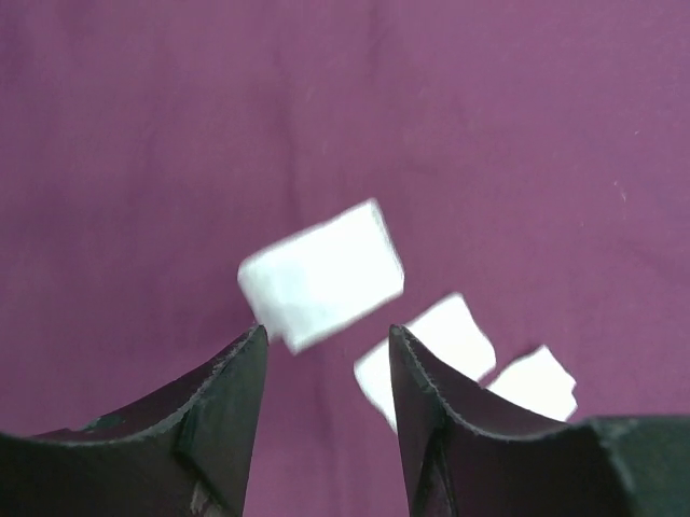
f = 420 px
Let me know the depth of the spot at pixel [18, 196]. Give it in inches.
approximately 7 in
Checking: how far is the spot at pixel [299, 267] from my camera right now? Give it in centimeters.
approximately 20 cm
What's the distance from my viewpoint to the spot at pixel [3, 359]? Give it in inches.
approximately 7 in
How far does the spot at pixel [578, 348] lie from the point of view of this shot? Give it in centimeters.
approximately 24 cm
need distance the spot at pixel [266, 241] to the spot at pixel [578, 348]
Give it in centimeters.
approximately 18 cm
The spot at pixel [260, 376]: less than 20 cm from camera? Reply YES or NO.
YES
